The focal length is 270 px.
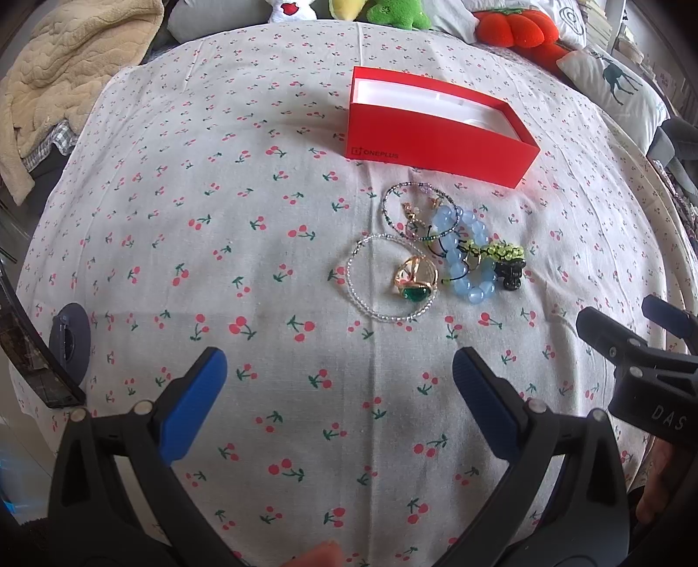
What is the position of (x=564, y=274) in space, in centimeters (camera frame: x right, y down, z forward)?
(19.8, 0.0, 17.1)

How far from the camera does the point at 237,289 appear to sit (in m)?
0.160

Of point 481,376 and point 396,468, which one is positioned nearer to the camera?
point 481,376

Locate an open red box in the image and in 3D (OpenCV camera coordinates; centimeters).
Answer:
[441, 130], at (8.3, -11.5, 18.0)

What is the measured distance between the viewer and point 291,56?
31.1 cm

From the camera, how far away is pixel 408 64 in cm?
31.2

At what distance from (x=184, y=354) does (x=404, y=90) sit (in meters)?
0.295

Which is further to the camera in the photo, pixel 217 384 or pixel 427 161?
pixel 427 161

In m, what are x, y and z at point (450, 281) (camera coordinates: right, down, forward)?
(0.076, 0.005, 0.168)

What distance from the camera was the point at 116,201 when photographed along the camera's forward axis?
19.8 cm

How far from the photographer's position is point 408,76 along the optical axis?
0.210 m

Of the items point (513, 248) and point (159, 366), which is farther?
point (513, 248)

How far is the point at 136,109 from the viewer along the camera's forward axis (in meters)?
0.309

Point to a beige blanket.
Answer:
[65, 78]

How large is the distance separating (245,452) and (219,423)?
22 millimetres

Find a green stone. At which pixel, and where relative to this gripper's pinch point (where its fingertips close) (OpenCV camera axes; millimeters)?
[415,279], offset (50, -32, 36)

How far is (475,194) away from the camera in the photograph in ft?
0.677

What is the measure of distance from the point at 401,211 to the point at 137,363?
21.8 centimetres

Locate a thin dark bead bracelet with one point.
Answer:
[402,209]

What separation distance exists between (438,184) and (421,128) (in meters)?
0.052

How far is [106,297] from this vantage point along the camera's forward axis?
0.509ft

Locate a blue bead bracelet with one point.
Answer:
(471, 257)

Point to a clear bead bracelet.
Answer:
[371, 279]
